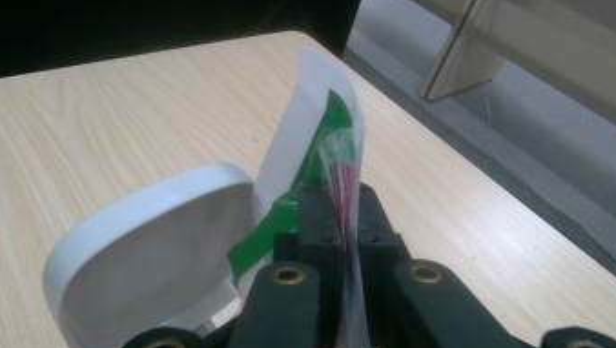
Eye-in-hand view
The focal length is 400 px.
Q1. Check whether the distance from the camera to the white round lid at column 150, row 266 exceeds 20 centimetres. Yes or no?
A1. no

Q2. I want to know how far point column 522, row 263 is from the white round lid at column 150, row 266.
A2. Taking depth into account, point column 522, row 263 and the white round lid at column 150, row 266 are 35.9 centimetres apart.

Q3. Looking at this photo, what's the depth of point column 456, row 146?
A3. Point column 456, row 146 sits 160.2 centimetres from the camera.

